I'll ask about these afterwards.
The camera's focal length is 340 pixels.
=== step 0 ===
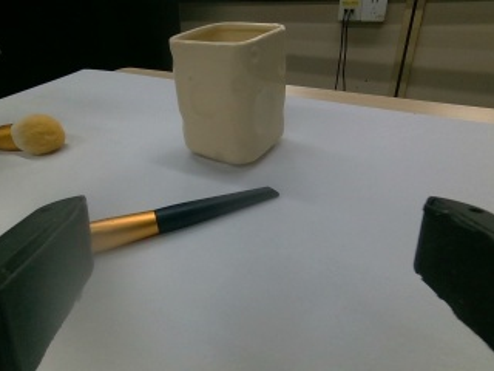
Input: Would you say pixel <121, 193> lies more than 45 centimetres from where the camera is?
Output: no
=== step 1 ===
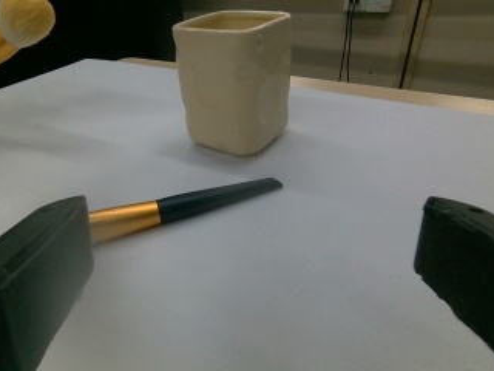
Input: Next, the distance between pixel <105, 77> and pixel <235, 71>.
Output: ~36.4 centimetres
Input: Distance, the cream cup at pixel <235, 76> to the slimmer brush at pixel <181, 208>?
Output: ~10.8 centimetres
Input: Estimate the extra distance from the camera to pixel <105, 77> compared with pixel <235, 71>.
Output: ~27.5 centimetres
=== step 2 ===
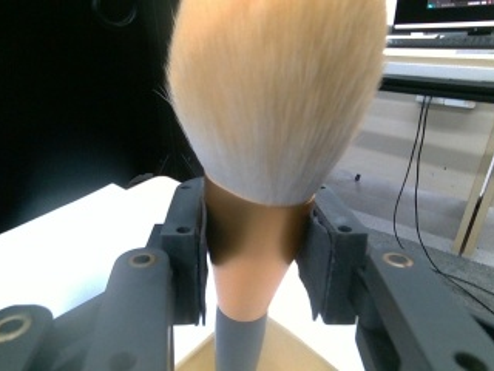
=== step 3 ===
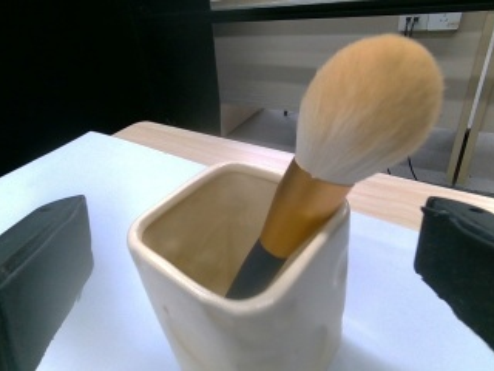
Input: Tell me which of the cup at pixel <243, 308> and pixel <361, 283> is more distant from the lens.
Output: pixel <361, 283>
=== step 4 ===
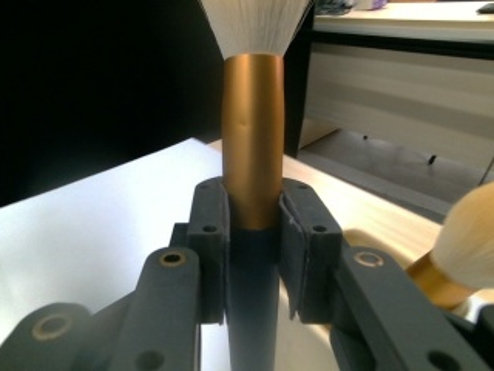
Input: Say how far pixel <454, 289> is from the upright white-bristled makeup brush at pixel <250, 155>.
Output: ~13.7 centimetres
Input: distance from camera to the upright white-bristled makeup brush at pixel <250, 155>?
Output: ~7.8 centimetres
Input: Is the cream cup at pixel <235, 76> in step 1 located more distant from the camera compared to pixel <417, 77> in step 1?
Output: no
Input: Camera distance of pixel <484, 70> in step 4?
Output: ~115.3 centimetres
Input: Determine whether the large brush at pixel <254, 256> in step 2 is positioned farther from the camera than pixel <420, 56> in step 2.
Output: no
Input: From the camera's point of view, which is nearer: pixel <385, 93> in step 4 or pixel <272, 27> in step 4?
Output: pixel <272, 27> in step 4
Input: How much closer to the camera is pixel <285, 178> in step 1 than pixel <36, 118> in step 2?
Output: 46.1 centimetres
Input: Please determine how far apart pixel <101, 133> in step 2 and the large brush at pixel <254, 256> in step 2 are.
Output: ~89.7 centimetres
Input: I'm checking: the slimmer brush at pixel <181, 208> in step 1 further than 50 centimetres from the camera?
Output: no
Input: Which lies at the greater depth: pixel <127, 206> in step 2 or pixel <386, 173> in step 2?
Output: pixel <386, 173> in step 2
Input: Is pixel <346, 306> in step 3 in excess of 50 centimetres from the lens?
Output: no
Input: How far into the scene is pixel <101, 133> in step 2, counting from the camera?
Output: ~87.7 centimetres
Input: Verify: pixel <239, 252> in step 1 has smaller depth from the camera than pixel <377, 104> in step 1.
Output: yes
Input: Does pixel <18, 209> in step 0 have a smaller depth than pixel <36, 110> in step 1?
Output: yes
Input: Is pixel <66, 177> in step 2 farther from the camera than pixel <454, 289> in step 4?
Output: yes
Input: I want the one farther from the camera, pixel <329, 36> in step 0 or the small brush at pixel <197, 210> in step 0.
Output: pixel <329, 36> in step 0
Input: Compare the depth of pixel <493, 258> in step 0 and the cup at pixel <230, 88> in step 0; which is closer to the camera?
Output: pixel <493, 258> in step 0
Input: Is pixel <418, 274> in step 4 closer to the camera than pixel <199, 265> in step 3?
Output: yes
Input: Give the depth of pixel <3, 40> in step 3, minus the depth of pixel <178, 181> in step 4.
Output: 20.0 centimetres
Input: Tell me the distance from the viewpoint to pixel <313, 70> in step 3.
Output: ~140.8 centimetres
